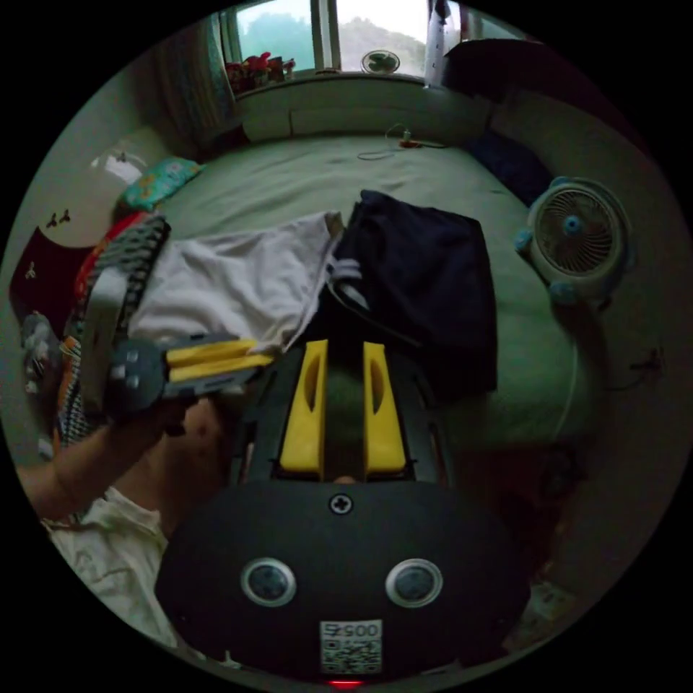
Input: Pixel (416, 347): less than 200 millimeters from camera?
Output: No.
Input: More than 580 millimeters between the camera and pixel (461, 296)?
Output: No.
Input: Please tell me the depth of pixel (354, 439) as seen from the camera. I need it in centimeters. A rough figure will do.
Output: Around 34 centimeters.
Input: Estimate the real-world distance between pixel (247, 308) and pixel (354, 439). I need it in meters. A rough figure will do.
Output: Around 0.36 meters.
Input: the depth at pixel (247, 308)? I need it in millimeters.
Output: Around 418 millimeters.
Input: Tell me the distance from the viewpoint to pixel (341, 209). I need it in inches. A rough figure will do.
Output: Around 21 inches.
